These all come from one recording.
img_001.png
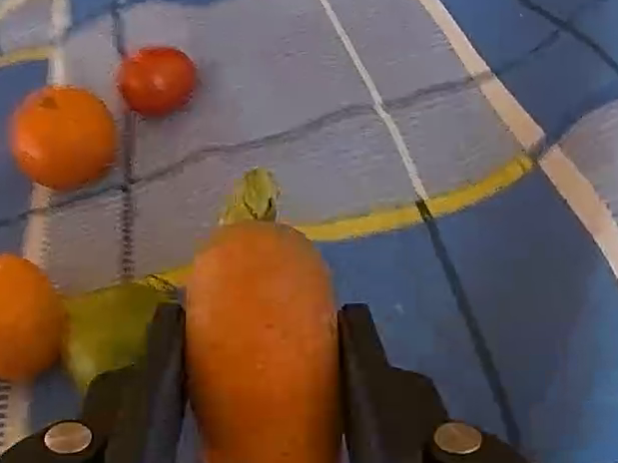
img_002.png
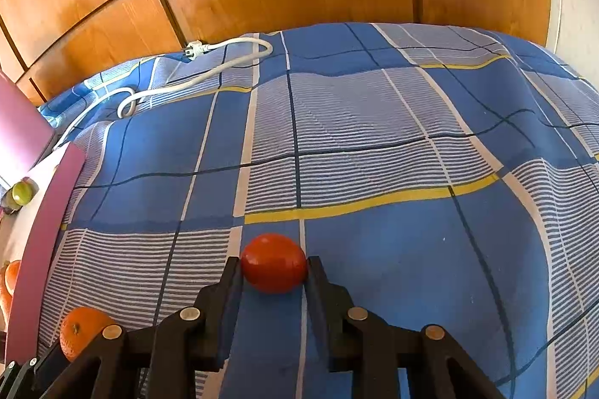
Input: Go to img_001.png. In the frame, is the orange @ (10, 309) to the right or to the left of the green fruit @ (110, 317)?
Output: left
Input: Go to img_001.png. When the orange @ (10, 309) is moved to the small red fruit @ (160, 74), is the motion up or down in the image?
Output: up
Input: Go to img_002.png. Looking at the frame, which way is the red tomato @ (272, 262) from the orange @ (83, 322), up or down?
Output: up
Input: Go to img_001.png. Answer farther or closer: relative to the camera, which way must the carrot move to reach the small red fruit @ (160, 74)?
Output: farther
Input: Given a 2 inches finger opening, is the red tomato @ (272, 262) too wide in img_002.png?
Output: no
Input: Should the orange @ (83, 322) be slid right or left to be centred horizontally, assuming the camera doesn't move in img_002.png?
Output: right
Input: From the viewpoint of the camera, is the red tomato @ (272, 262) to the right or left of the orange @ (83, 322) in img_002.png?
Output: right
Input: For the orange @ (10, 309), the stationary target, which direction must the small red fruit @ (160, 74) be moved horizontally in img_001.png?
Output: left
